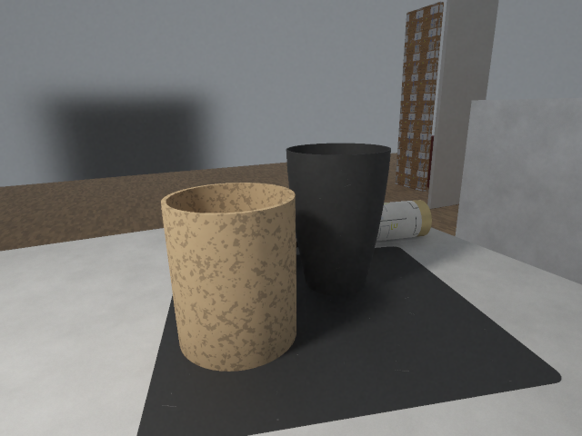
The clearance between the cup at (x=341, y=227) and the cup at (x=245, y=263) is 3.0cm.
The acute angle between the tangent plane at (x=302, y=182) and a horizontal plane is 85°.
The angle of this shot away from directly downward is 73°.
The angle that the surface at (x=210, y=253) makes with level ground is 90°.
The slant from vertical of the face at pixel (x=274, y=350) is 1°.
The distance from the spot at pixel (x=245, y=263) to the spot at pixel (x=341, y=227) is 11.8cm.
